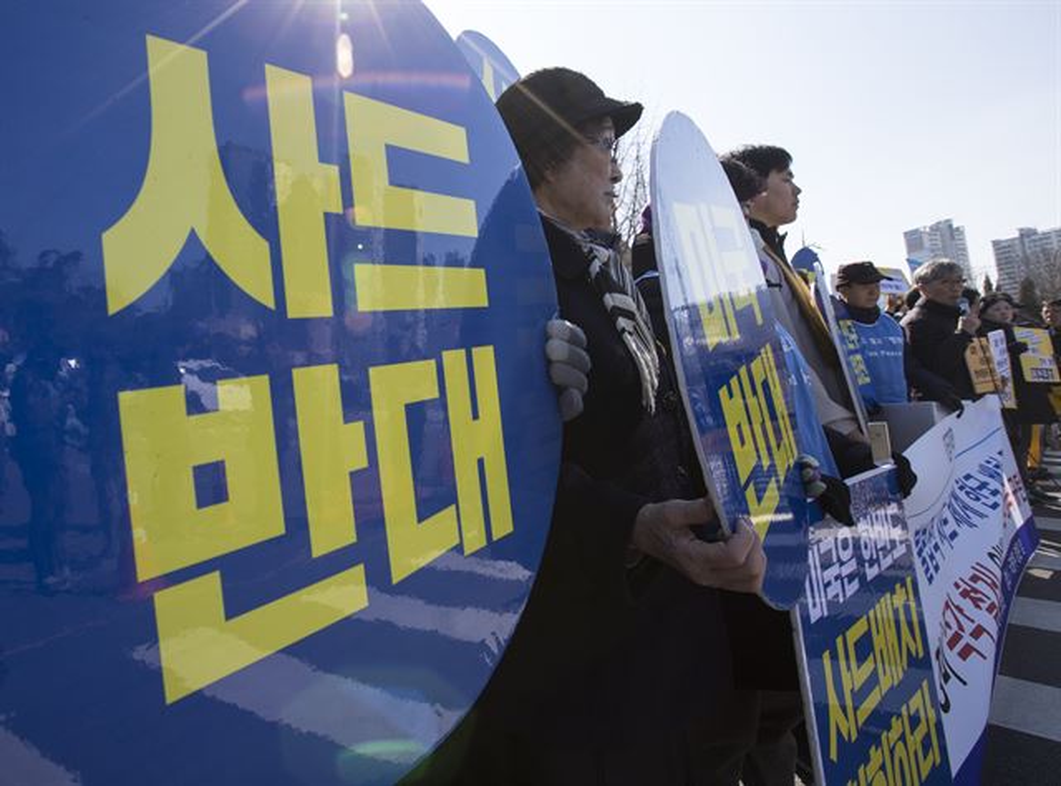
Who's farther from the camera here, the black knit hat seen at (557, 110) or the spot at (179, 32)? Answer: the black knit hat seen at (557, 110)
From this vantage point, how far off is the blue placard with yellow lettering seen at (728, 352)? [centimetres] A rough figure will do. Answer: 161 centimetres
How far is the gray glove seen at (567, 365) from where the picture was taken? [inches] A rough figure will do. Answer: 57 inches
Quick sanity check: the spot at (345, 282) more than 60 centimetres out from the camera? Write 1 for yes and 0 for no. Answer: 1
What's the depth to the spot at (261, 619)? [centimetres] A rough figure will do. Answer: 118 centimetres
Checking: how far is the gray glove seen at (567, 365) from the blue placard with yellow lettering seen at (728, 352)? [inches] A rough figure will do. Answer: 13 inches
